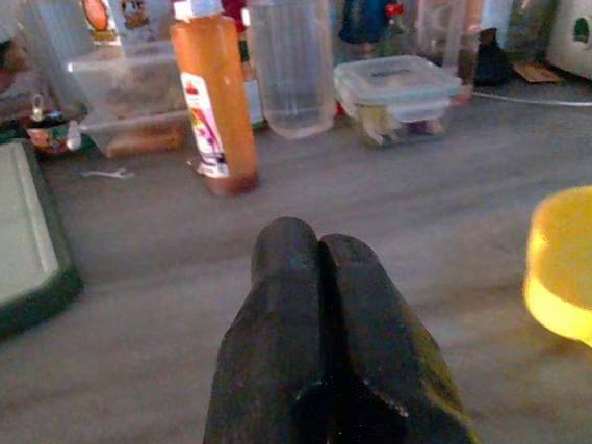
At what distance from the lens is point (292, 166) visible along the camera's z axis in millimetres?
414

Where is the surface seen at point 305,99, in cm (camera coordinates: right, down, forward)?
(1.0, -13.9, 47.2)

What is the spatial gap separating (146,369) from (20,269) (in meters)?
0.132

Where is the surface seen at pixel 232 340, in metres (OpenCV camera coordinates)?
(-0.010, 0.018, 0.065)

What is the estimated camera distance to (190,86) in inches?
12.95

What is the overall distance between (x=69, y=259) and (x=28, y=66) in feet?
1.254

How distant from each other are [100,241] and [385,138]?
0.280 m

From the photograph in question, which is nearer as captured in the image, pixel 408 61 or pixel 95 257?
pixel 95 257

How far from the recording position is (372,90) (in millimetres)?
412

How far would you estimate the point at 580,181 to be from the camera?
334mm

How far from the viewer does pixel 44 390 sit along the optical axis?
0.733 feet

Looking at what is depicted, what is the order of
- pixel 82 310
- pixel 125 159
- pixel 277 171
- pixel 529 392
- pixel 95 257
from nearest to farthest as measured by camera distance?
pixel 529 392, pixel 82 310, pixel 95 257, pixel 277 171, pixel 125 159

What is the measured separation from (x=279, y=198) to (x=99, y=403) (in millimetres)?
209

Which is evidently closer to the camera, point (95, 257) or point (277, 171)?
point (95, 257)

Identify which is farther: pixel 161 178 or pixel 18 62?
pixel 18 62

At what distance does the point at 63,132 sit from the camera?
49.1 cm

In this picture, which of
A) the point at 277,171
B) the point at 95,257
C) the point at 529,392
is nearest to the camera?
the point at 529,392

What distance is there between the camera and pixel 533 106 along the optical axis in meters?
0.468

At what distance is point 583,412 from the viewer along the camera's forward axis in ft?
0.600

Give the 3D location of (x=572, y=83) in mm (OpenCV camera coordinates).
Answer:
(336, -168, 514)

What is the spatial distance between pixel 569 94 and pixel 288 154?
337 millimetres

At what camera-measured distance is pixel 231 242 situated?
319 millimetres

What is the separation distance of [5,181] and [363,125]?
0.364 metres
